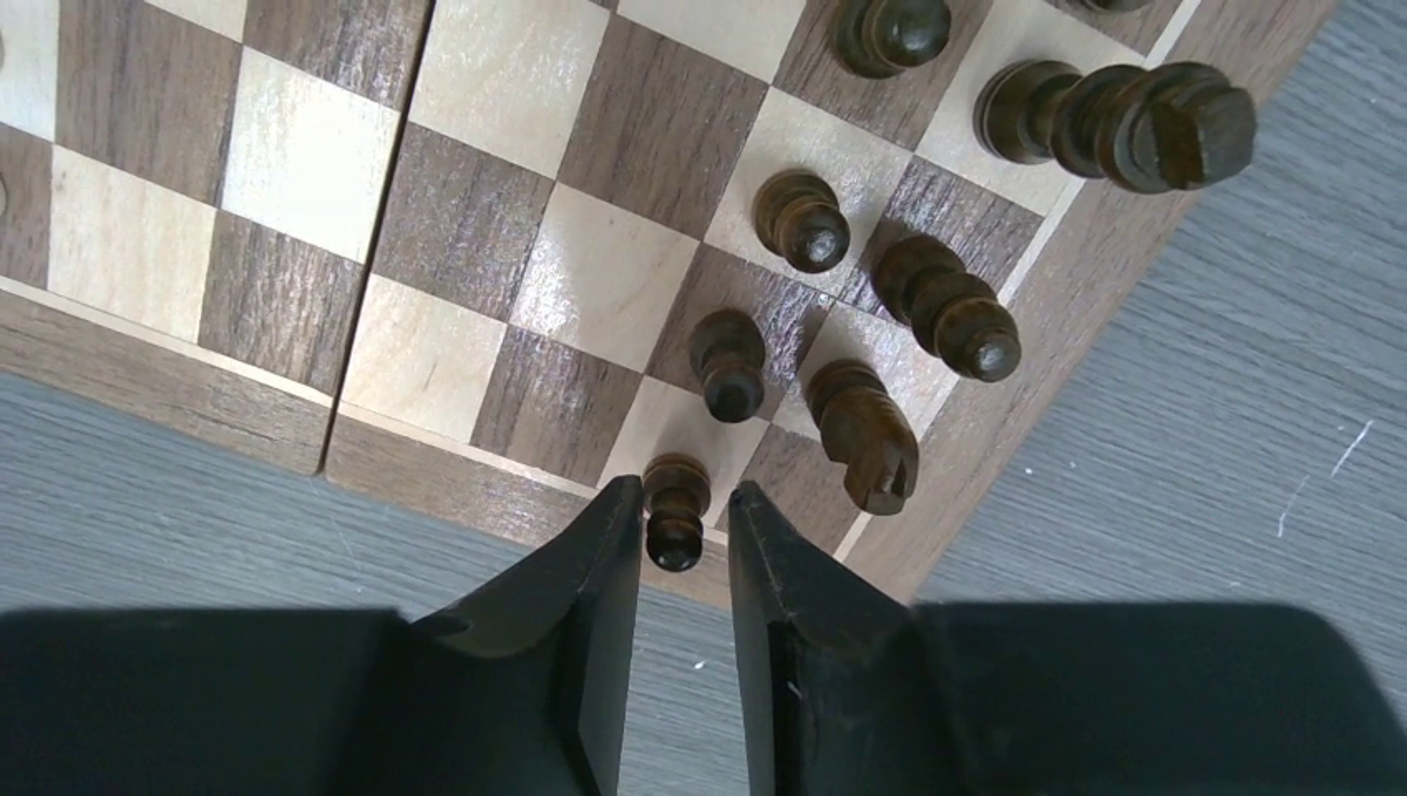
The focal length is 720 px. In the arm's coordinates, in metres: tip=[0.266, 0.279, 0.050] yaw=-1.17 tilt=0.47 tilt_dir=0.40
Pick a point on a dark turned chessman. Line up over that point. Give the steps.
Dark turned chessman: pixel (1145, 128)
Spot straight below the gripper: (680, 493)
Gap right in the image ~ 0.059 m
Gap up in the image ~ 0.072 m
Image right, in the arm's axes = (cos(yaw), sin(yaw)) = (cos(-1.17), sin(-1.17)) = (0.390, -0.921)
Image up, in the arm's axes = (-sin(yaw), cos(yaw)) = (0.921, 0.390)
Move = gap right * image right + gap up * image up = 0.059 * (0.390, -0.921) + 0.072 * (0.921, 0.390) = (0.089, -0.026) m
Target = tip + move = (0.266, 0.279) + (0.089, -0.026) = (0.355, 0.253) m
Length of the move = sqrt(0.089**2 + (-0.026)**2) = 0.093 m
Lined up already (within 0.02 m)? 0.093 >= 0.02, so no
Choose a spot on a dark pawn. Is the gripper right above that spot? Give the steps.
Dark pawn: pixel (803, 231)
Spot straight below the gripper: (680, 493)
Gap right in the image ~ 0.020 m
Gap up in the image ~ 0.055 m
Image right, in the arm's axes = (cos(yaw), sin(yaw)) = (cos(-1.17), sin(-1.17)) = (0.390, -0.921)
Image up, in the arm's axes = (-sin(yaw), cos(yaw)) = (0.921, 0.390)
Move = gap right * image right + gap up * image up = 0.020 * (0.390, -0.921) + 0.055 * (0.921, 0.390) = (0.058, 0.003) m
Target = tip + move = (0.266, 0.279) + (0.058, 0.003) = (0.324, 0.282) m
Length of the move = sqrt(0.058**2 + 0.003**2) = 0.058 m
Lined up (within 0.02 m)? 0.058 >= 0.02, so no
